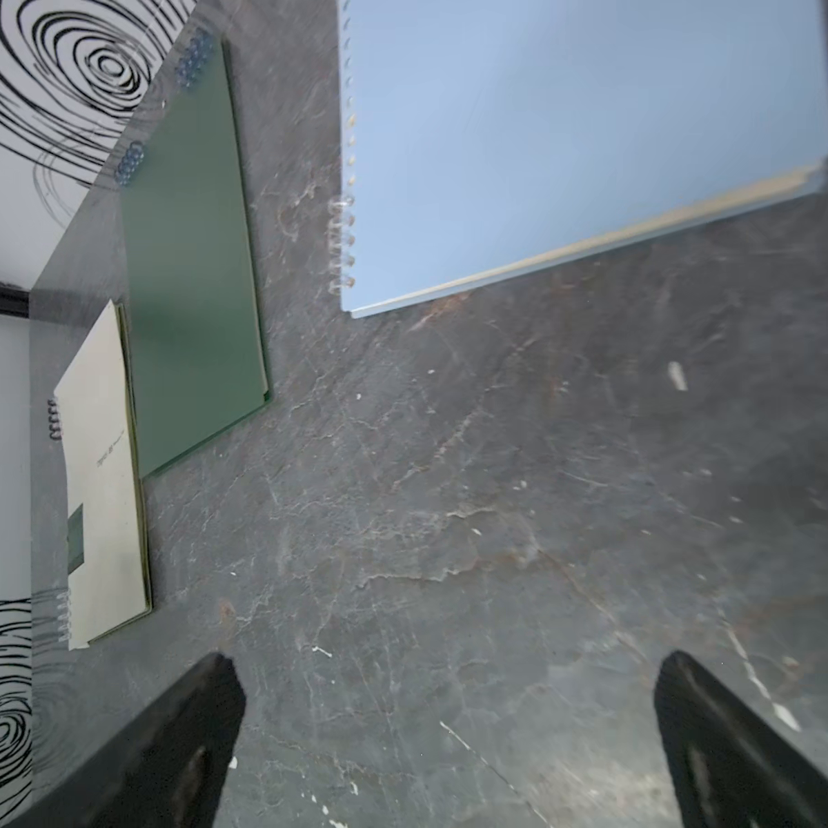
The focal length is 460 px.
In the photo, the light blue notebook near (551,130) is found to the right of the gripper.
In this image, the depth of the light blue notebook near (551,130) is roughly seventeen centimetres.
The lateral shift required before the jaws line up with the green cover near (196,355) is eighteen centimetres to the left.
